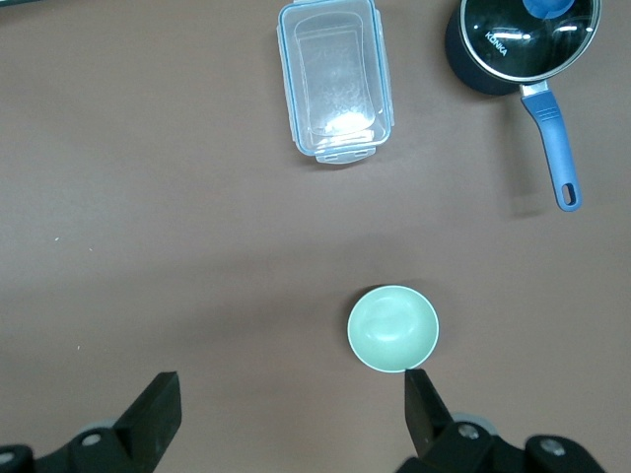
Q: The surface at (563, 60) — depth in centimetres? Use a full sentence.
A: Looking through the camera, the surface at (563, 60) is about 47.4 cm away.
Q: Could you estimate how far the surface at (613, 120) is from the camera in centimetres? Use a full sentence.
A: The surface at (613, 120) is at a depth of 55.2 cm.
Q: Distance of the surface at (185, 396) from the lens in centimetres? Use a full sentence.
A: The camera is separated from the surface at (185, 396) by 63.2 cm.
